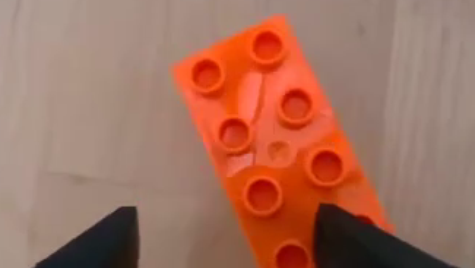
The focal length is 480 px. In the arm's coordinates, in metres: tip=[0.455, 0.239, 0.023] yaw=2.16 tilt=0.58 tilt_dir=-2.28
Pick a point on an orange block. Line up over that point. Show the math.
Orange block: at (285, 158)
Going straight down, the gripper lands at: (233, 237)
Error right in the picture ≈ 0.014 m
Error up in the picture ≈ 0.017 m
Picture right, in the arm's axes = (cos(yaw), sin(yaw)) = (cos(2.16), sin(2.16)) = (-0.556, 0.831)
Picture up, in the arm's axes = (-sin(yaw), cos(yaw)) = (-0.831, -0.556)
Move = error right × picture right + error up × picture up = 0.014 × (-0.556, 0.831) + 0.017 × (-0.831, -0.556) = (-0.022, 0.002) m
New position = tip + move = (0.455, 0.239) + (-0.022, 0.002) = (0.433, 0.241) m
Distance to move = √((-0.022)² + 0.002²) = 0.022 m
Lined up before the move (within 0.02 m)? 0.022 ≥ 0.02, so no
